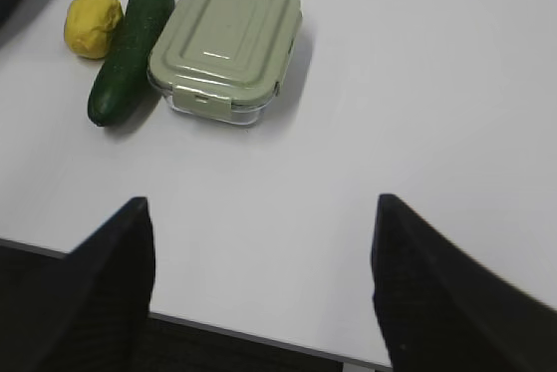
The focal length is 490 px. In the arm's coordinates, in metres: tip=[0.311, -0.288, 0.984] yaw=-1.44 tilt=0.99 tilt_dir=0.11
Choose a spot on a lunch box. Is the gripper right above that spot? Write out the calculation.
Lunch box: at (226, 40)
Where the gripper would land: (243, 356)
Gap right in the picture ≈ -0.016 m
Gap up in the picture ≈ 0.221 m
Picture right, in the arm's axes = (cos(yaw), sin(yaw)) = (cos(-1.44), sin(-1.44)) = (0.130, -0.991)
Picture up, in the arm's axes = (-sin(yaw), cos(yaw)) = (0.991, 0.130)
Move = gap right × picture right + gap up × picture up = -0.016 × (0.130, -0.991) + 0.221 × (0.991, 0.130) = (0.217, 0.045) m
Target = tip + move = (0.311, -0.288) + (0.217, 0.045) = (0.528, -0.243) m
Length of the move = √(0.217² + 0.045²) = 0.222 m
Lined up (within 0.02 m)? 0.222 ≥ 0.02, so no
